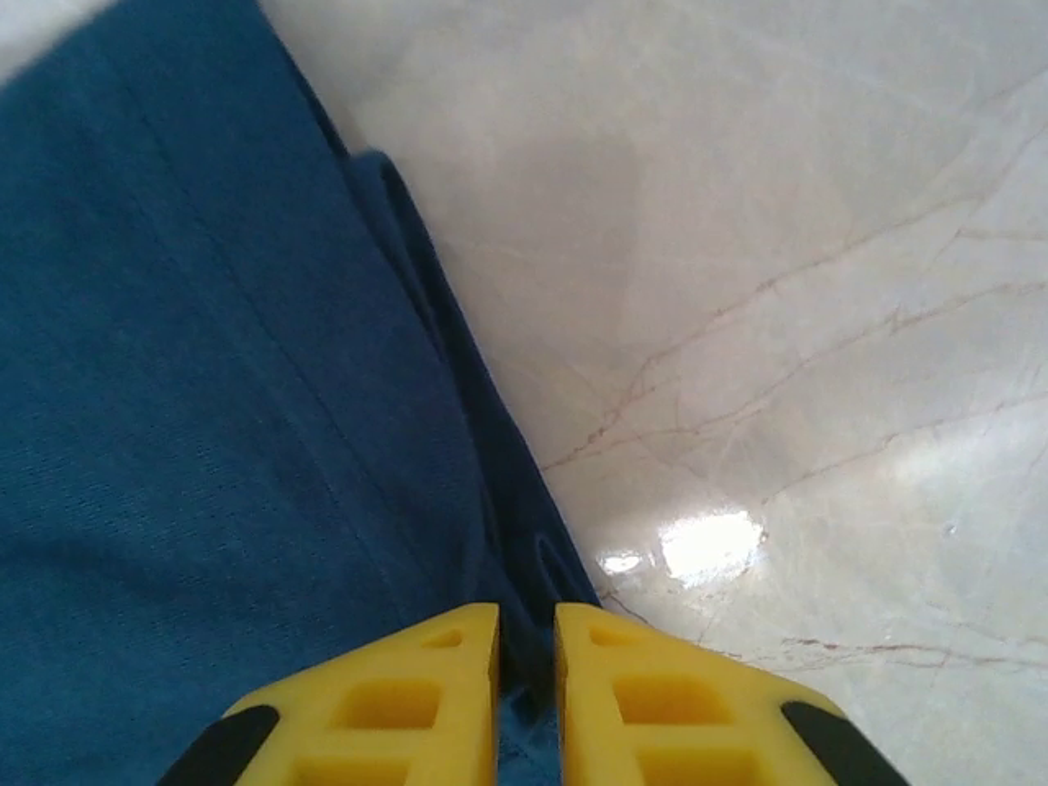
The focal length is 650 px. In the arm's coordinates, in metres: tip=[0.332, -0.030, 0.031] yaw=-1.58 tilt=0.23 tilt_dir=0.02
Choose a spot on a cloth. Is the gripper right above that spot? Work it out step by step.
Cloth: pixel (267, 465)
Where the gripper would land: (526, 592)
Error right in the image ~ -0.042 m
Error up in the image ~ 0.022 m
Image right, in the arm's axes = (cos(yaw), sin(yaw)) = (cos(-1.58), sin(-1.58)) = (-0.009, -1.000)
Image up, in the arm's axes = (-sin(yaw), cos(yaw)) = (1.000, -0.009)
Move = error right * image right + error up * image up = -0.042 * (-0.009, -1.000) + 0.022 * (1.000, -0.009) = (0.022, 0.042) m
Target = tip + move = (0.332, -0.030) + (0.022, 0.042) = (0.354, 0.012) m
Length of the move = sqrt(0.022**2 + 0.042**2) = 0.047 m
Lined up (within 0.02 m)? 0.047 >= 0.02, so no
